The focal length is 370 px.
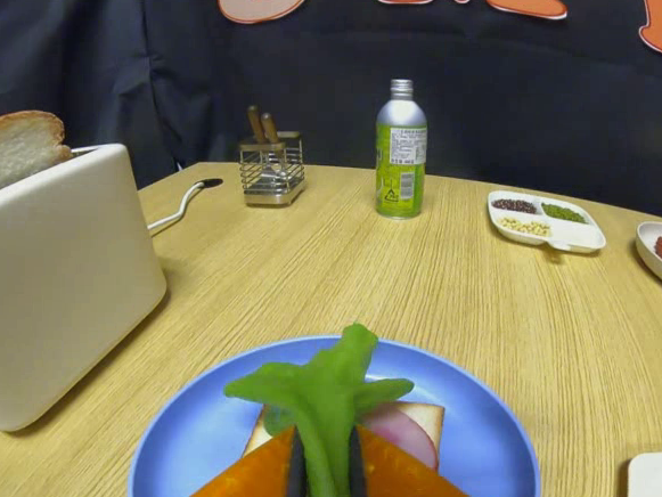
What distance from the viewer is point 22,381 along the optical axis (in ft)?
0.559

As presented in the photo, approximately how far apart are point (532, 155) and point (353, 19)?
0.484m

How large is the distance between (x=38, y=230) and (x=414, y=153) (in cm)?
41.1

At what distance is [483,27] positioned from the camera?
0.546 m

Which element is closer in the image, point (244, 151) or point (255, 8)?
point (244, 151)

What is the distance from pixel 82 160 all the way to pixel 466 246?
1.309 ft

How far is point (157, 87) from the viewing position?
2.937 feet

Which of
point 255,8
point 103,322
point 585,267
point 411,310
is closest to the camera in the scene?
point 103,322

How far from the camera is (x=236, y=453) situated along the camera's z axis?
17.0cm

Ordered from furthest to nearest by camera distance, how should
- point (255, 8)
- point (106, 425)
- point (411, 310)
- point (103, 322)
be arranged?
point (255, 8) → point (411, 310) → point (103, 322) → point (106, 425)

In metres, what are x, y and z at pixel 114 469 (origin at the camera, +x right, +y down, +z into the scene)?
(-0.138, 0.155, 0.165)

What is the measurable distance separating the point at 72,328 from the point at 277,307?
0.177m

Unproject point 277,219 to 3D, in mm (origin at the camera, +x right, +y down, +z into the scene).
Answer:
(-73, -46, 508)

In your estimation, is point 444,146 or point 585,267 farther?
point 444,146

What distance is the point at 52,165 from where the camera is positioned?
20.0 centimetres

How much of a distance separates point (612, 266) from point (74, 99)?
3.815 feet

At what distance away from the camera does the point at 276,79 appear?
2.658ft

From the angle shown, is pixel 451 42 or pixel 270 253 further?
pixel 451 42

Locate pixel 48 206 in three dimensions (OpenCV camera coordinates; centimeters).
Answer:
(-17.6, -3.5, 18.4)

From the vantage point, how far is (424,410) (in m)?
0.180

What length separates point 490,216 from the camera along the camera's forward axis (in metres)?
0.471

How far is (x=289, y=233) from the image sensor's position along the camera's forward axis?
1.526ft

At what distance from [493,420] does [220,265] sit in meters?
0.322
